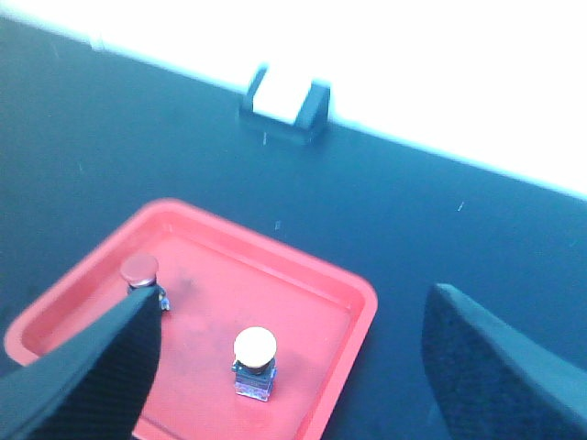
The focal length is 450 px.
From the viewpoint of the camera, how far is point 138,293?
11.1 cm

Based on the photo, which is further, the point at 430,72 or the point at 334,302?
the point at 430,72

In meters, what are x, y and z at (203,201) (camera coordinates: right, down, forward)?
(-0.133, -0.006, 0.674)

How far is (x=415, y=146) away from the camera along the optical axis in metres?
0.812

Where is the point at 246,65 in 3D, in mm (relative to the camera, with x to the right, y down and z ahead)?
(-90, -274, 888)

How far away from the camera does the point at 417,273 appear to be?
1.938ft

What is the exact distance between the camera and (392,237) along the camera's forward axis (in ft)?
2.091

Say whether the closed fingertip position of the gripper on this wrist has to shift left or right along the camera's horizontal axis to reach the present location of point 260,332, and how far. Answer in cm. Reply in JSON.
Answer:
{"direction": "left", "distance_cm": 3.0}

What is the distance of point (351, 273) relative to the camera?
22.98 inches

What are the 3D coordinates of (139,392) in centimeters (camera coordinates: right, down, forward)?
(-3.4, 4.2, 10.3)

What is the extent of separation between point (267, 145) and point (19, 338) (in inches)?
18.57

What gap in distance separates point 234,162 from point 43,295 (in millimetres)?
351

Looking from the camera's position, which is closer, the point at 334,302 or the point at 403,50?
the point at 334,302

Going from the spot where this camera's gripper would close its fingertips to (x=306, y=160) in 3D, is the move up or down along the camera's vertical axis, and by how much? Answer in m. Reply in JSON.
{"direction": "up", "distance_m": 0.105}

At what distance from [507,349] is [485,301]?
0.527m

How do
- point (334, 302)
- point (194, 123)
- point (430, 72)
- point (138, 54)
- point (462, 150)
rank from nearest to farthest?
point (334, 302), point (430, 72), point (462, 150), point (194, 123), point (138, 54)

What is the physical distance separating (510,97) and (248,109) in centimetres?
43.4

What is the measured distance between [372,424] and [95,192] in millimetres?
493

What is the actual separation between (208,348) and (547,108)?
1.925 ft

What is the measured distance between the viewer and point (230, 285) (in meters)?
0.556

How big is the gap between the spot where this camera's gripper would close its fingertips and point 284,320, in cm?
41.6

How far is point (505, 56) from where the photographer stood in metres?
0.664

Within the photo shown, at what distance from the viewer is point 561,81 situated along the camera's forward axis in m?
0.648

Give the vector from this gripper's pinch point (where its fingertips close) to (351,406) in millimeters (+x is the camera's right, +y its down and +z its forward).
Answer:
(59, 171, 334)

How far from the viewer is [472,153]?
2.543 ft

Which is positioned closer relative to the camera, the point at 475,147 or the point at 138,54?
the point at 475,147

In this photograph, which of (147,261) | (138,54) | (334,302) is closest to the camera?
(147,261)
